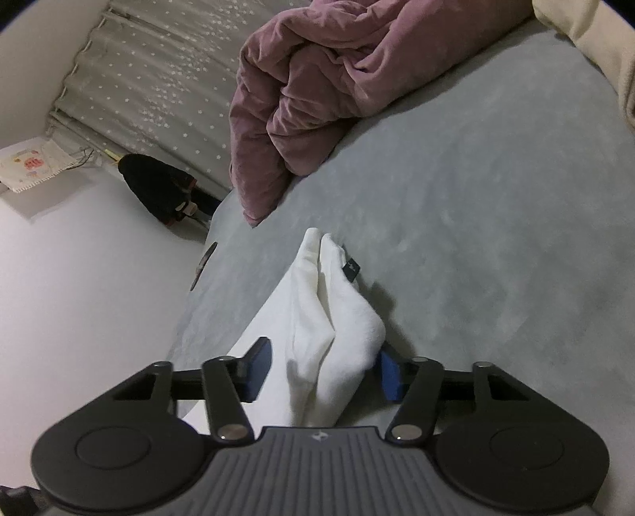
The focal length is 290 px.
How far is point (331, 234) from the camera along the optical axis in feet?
0.94

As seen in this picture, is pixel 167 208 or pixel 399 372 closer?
pixel 399 372

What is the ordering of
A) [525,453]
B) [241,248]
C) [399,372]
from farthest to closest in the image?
1. [241,248]
2. [399,372]
3. [525,453]

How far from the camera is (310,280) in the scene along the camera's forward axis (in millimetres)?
187

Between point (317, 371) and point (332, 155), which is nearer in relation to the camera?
point (317, 371)

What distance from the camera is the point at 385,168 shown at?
0.27m

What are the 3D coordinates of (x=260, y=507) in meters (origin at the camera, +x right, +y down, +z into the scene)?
(-0.009, 0.037, 0.035)

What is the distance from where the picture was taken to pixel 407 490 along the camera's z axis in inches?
1.54

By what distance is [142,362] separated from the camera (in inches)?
51.73

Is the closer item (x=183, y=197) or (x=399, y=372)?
(x=399, y=372)

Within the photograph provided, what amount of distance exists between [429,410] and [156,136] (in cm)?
280.4

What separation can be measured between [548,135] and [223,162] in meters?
2.59

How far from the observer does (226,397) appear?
0.228 ft

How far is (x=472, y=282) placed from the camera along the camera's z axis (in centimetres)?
13.1

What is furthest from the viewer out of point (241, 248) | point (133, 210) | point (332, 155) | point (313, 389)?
point (133, 210)

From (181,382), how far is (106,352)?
1.55 meters

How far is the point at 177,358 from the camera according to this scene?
596 millimetres

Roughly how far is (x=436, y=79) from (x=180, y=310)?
1.92 meters

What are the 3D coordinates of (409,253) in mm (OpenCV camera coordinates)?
(57, -13, 180)

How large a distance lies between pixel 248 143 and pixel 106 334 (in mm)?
1384

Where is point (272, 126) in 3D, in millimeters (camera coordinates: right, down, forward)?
(-75, -235, 425)

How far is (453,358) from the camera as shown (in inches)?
4.64

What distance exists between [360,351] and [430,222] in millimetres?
99
